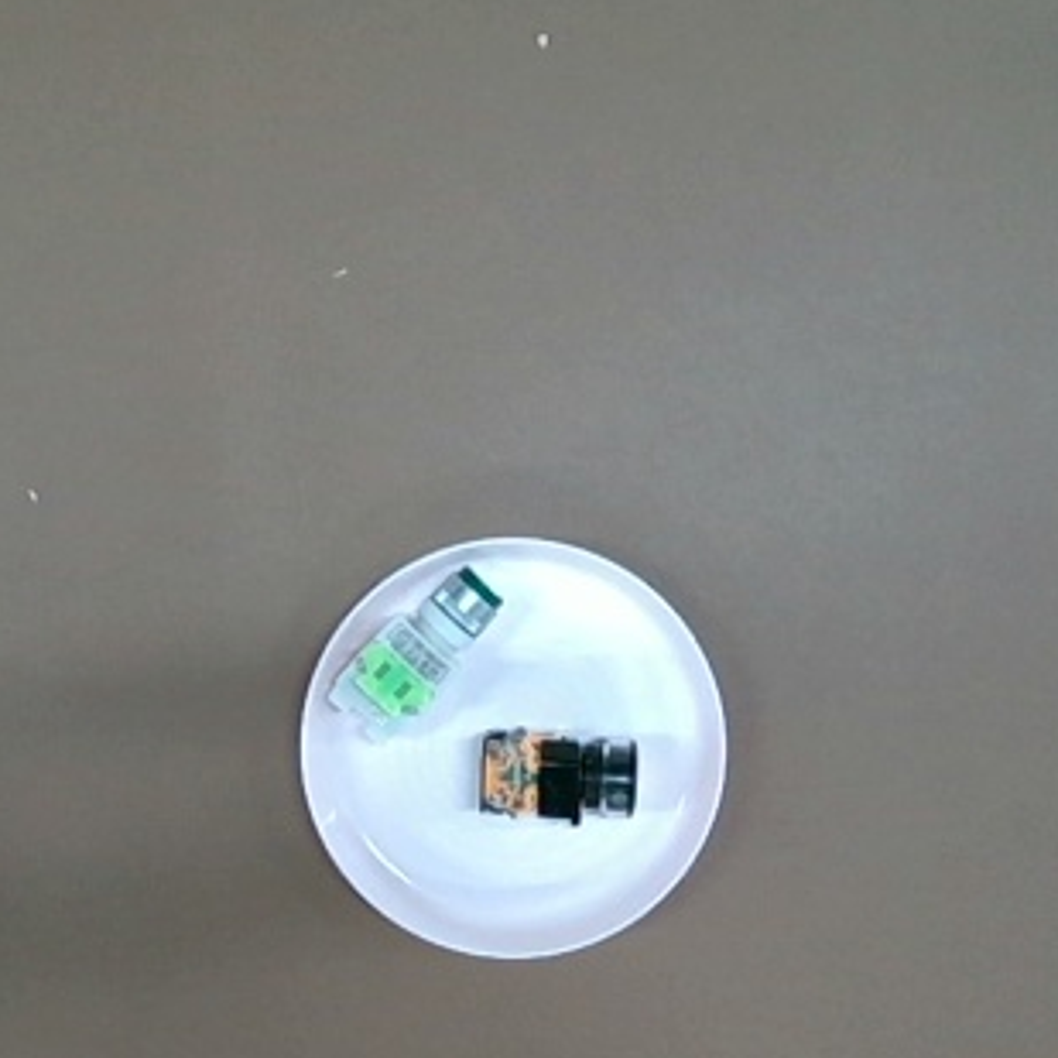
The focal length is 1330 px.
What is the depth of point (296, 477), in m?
0.586
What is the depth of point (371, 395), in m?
0.580
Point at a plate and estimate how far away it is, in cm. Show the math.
Pixel: (587, 655)
Edges: (303, 748), (724, 748)
Apparent size = 724 - 303 = 421 px
Physical size ≈ 18.5 cm
Distance from the camera = focal length * physical size / apparent size = 1330 * 18.5 / 421 = 58.4 cm
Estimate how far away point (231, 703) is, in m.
0.599
